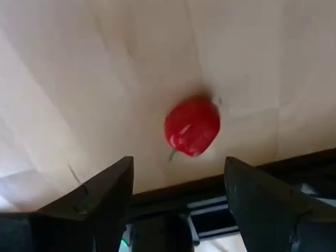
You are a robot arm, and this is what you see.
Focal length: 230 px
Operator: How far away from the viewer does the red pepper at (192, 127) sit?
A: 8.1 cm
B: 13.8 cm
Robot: B: 13.8 cm
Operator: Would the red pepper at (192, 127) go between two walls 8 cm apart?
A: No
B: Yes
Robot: B: Yes
